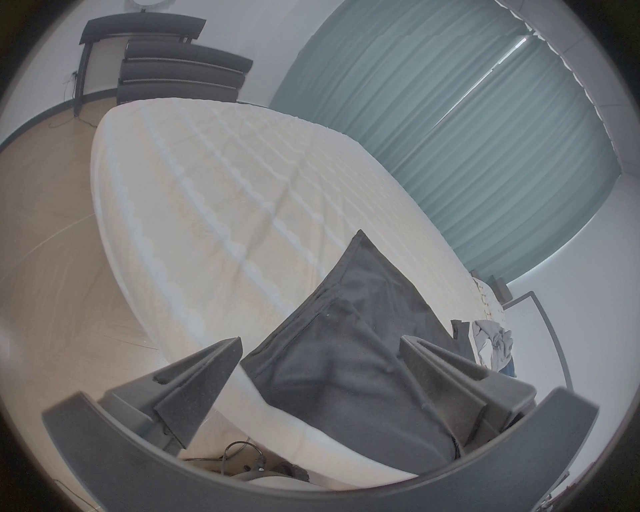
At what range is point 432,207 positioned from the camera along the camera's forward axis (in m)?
1.383

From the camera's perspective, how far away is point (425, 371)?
6.2cm

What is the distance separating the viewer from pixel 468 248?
4.432 ft

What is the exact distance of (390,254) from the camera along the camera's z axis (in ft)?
1.260

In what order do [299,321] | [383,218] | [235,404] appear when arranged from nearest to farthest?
[235,404] < [299,321] < [383,218]

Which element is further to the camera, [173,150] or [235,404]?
[173,150]

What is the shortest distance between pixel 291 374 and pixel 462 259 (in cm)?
194.3

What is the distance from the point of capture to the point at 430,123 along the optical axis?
3.528 feet

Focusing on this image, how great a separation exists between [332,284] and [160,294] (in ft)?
0.617

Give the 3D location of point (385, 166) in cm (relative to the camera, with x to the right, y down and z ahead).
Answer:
(61.5, -83.5, 144.0)

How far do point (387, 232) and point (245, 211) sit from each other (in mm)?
365

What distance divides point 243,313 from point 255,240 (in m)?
0.085

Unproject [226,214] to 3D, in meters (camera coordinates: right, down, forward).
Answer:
(-0.111, -0.050, 0.189)

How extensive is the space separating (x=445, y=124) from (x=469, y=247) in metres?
1.130

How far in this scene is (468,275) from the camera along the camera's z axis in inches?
42.83

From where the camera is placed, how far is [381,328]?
223 mm

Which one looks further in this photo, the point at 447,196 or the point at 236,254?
the point at 447,196

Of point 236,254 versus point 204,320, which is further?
point 236,254

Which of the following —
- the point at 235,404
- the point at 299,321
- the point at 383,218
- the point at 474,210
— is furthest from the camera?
the point at 474,210

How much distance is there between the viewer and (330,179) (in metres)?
0.418

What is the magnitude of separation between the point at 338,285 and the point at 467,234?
1.758 metres

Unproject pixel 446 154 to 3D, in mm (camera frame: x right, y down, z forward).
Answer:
(1080, -862, 1131)

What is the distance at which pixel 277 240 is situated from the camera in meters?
0.216
